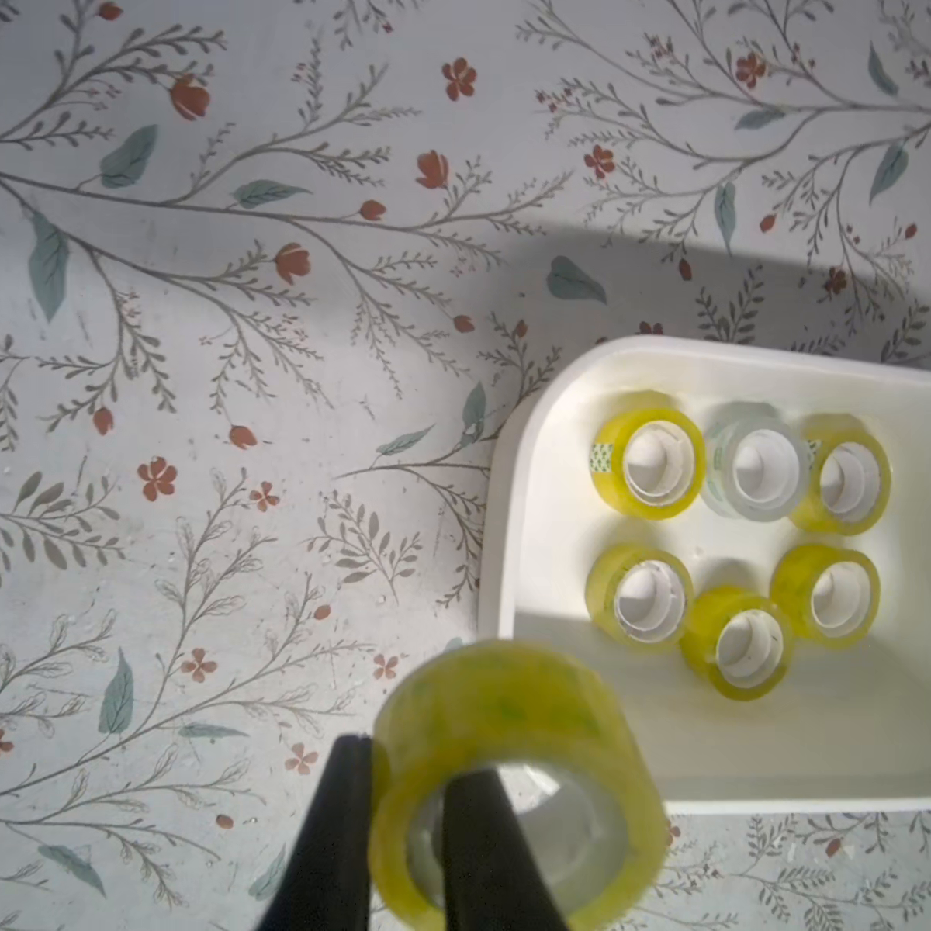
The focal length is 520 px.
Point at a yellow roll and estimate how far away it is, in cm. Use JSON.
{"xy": [736, 642], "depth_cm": 26.7}
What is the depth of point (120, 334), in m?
0.22
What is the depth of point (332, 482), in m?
0.24
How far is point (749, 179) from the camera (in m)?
0.26
